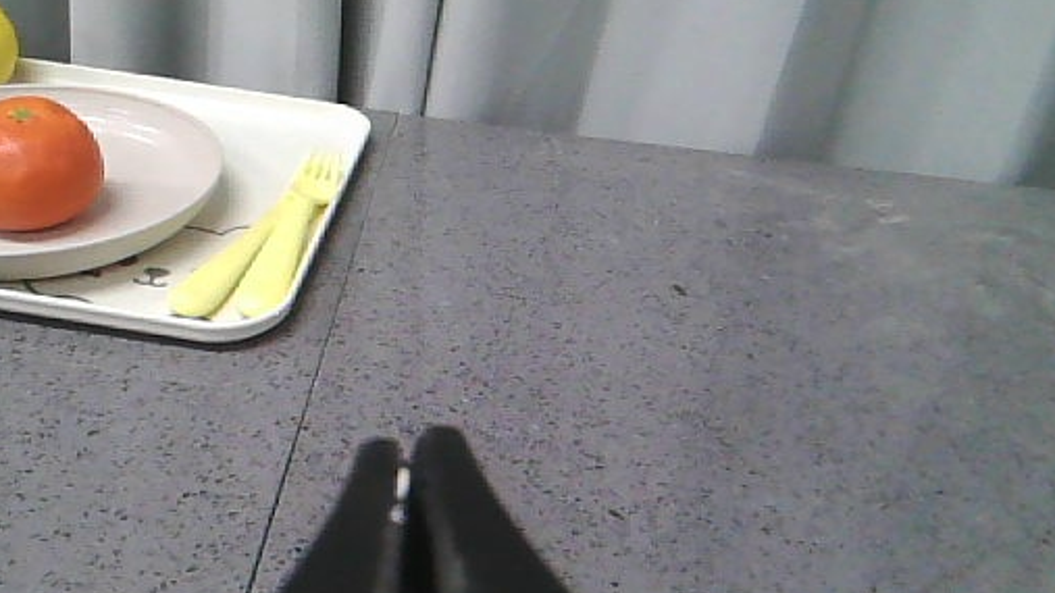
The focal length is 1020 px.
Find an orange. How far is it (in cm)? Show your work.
Pixel: (23, 159)
Endpoints: (24, 96), (24, 229)
Apparent size = 229 − 96 = 133 px
True size ≈ 6.6 cm
Depth = focal length × true size / apparent size = 1020 × 6.6 / 133 = 50.6 cm
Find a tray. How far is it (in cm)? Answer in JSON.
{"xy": [265, 130], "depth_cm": 64.2}
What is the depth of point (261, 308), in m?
0.455
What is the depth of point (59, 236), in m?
0.507
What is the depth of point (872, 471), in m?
0.413
